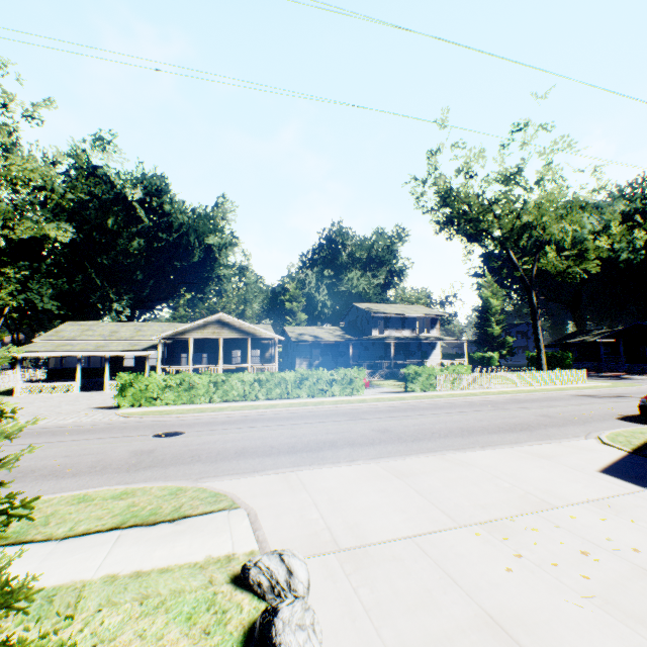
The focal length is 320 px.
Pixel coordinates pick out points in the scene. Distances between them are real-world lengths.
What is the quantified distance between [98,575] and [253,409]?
41.2 ft

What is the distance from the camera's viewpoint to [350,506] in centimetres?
600

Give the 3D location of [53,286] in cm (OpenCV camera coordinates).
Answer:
(-4093, -559, 4897)

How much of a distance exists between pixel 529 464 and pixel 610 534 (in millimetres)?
3048

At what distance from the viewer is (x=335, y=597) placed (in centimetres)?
382

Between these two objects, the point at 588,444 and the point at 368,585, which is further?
the point at 588,444

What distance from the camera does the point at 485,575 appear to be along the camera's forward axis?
4.17m

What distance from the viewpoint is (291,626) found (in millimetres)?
2998

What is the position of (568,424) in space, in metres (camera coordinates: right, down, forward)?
(9.73, 3.99, 12.84)

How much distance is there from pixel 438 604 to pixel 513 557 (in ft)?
5.16

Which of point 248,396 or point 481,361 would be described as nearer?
point 248,396

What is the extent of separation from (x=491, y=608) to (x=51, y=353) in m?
31.9

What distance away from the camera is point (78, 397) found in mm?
23547

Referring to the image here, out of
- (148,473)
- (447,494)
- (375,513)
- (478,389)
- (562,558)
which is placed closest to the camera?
(562,558)

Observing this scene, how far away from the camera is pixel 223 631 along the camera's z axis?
339cm

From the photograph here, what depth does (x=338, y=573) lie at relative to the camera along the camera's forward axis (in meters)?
4.25

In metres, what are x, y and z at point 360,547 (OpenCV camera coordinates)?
(0.55, 3.33, 4.81)

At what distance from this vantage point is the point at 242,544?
4.80 m

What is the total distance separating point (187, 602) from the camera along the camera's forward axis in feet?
12.5

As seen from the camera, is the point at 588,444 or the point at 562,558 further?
the point at 588,444

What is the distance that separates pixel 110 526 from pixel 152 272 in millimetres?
60760

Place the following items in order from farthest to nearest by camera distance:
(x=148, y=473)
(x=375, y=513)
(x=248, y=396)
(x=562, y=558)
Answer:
(x=248, y=396) → (x=148, y=473) → (x=375, y=513) → (x=562, y=558)

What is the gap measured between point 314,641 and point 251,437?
29.0 feet
